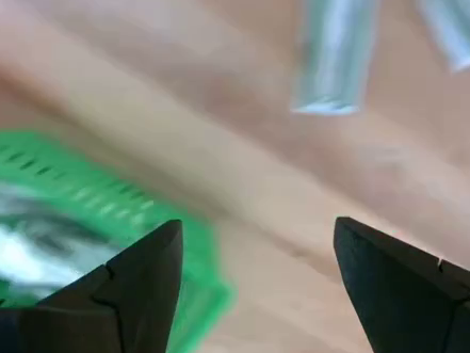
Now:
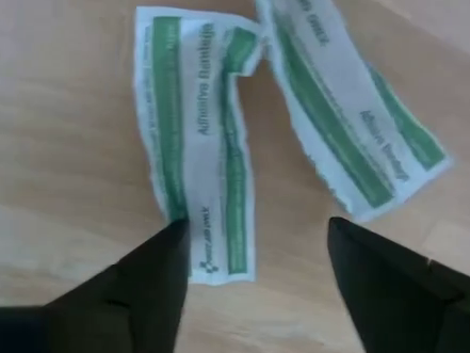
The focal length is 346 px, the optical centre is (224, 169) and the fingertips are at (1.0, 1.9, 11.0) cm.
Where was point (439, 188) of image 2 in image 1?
out of view
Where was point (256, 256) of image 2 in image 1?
[368, 81]
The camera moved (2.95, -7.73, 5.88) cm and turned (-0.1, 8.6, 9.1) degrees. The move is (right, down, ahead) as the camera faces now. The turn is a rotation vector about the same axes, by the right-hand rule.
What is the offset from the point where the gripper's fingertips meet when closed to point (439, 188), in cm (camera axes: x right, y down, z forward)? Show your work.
In image 1: out of view, so can't triangulate
Depth by eye ≈ 10.6 cm
Right of the camera = (x - centre x) · depth / focal length = (439 - 224) · 10.6 / 346 = 6.6 cm
Down from the camera = (y - centre y) · depth / focal length = (188 - 169) · 10.6 / 346 = 0.6 cm
From the fingertips = (right, down, depth) - fingertips = (6.6, 0.6, 10.6) - (1.0, 1.9, 11.0) = (5.6, -1.3, -0.4) cm
Between the fingers? no
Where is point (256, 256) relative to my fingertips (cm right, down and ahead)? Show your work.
In image 1: (368, 81)
Lens distortion: small
Corrected for the turn = (368, 81) rotated by (0.1, -8.6, -9.1) degrees = (296, 68)
Disparity in y = 68 - 256 = -188 px
Pixels from centre = 68 - 169 = -101 px
Depth = (focal length · move down - pixels from centre · move ahead) / disparity = (346 · (-7.73) - (-101) · 5.88) / (-188) = (-2674.58 - (-593.88)) / (-188) = -2080.7 / (-188) = 11.1 cm
Right of the camera = (x - centre x) · depth / focal length = (256 - 224) · 11.1 / 346 = 1.0 cm
Down from the camera = (y - centre y) · depth / focal length = (256 - 169) · 11.1 / 346 = 2.8 cm
From the fingertips = (right, down, depth) - fingertips = (1.0, 2.8, 11.1) - (1.0, 1.9, 11.0) = (0.0, 0.9, 0.1) cm
Between the fingers? yes
